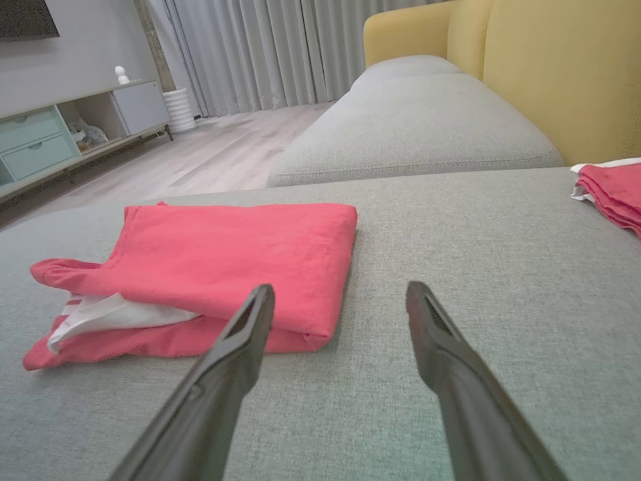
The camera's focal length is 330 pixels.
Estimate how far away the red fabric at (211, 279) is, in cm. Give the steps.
Real size ~ 18.9 cm
Opposite edges: (64, 289), (347, 270)
Size in pixels = sqrt((347 - 64)**2 + (289 - 270)**2) = 284 px
Distance from the camera = focal length * real size / size in pixels = 330 * 18.9 / 284 = 22.0 cm
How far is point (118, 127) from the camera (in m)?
2.383
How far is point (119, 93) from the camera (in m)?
2.305
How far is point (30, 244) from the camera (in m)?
0.399
